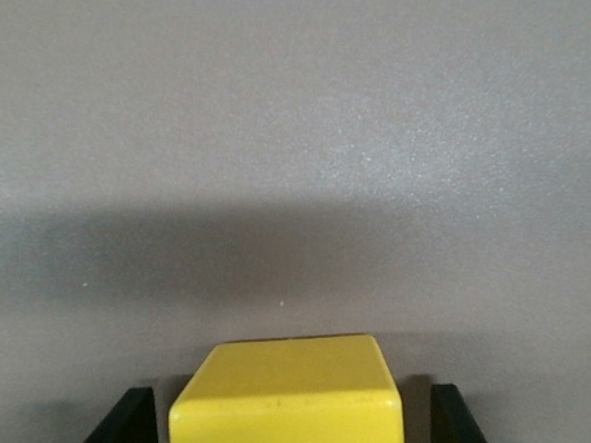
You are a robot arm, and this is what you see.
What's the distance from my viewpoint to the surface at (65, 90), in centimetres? 15.2 cm
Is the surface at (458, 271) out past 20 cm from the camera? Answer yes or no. No
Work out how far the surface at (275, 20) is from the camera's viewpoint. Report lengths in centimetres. 14.8 cm
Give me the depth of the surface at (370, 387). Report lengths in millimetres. 109 mm
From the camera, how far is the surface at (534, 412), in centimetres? 14.7 cm
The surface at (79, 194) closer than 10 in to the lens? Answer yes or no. Yes
